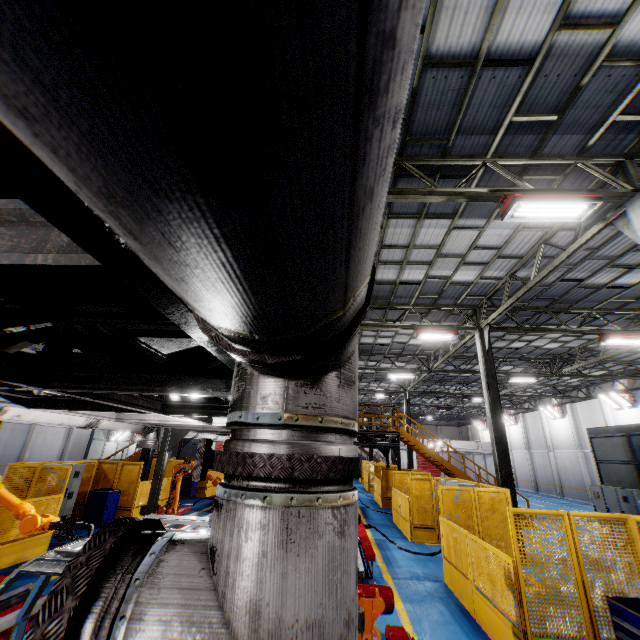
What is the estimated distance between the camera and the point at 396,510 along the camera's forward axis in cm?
1506

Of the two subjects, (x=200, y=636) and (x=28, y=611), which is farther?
(x=28, y=611)

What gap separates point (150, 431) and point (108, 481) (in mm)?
7799

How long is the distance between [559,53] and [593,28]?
448mm

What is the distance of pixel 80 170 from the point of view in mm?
300

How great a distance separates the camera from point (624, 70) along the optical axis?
5406 millimetres

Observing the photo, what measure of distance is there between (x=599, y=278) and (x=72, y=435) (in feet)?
129

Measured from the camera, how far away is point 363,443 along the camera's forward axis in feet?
57.1

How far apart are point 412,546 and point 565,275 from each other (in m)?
11.1

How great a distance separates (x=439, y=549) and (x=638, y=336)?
11.4 m

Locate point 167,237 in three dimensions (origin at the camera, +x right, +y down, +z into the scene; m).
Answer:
(-0.18, -0.10, 0.38)

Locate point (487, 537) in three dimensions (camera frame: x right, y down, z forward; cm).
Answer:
(456, 592, 870)

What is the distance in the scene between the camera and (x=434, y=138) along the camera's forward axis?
6.67 metres

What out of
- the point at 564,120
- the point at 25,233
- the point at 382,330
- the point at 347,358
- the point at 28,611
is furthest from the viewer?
the point at 382,330

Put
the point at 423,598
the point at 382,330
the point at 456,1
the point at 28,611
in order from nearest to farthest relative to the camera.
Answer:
1. the point at 28,611
2. the point at 456,1
3. the point at 423,598
4. the point at 382,330

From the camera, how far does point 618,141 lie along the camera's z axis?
659 centimetres

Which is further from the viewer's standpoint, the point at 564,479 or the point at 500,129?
the point at 564,479

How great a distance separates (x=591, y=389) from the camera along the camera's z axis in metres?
26.7

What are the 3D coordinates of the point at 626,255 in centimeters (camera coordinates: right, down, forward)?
(972, -205, 1015)

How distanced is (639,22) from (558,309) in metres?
11.1

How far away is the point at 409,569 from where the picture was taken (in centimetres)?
916

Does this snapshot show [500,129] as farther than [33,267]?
Yes

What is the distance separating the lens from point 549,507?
76.0ft
